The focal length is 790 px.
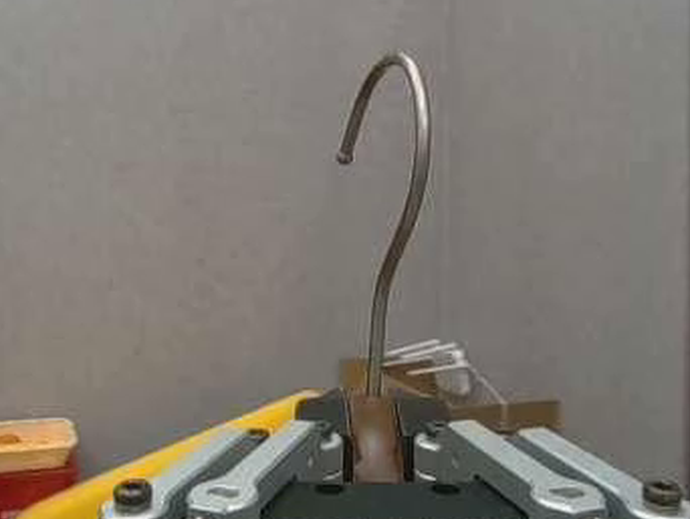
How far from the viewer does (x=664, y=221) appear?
1.298 m

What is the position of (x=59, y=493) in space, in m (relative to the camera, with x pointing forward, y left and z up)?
(1.773, 0.638, -0.523)

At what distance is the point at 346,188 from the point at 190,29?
595 mm

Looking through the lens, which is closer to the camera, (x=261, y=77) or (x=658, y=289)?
(x=658, y=289)

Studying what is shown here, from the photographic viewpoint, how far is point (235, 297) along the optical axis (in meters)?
2.116

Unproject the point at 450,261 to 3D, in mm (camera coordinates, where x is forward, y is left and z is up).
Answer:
(1632, -218, -3)

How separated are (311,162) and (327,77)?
23.9 centimetres

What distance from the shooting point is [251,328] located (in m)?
2.139

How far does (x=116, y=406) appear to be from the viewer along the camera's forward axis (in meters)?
2.014

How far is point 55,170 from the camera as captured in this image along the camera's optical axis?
1.926m

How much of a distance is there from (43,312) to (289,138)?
0.776 m

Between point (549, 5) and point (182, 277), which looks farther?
point (182, 277)

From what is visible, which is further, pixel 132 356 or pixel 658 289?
pixel 132 356

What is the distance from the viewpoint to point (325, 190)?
7.168ft

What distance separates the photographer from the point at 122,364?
201.4cm

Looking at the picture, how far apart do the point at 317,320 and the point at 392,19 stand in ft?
2.864

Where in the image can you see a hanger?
(384,271)

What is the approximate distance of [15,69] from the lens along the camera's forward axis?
73.90 inches
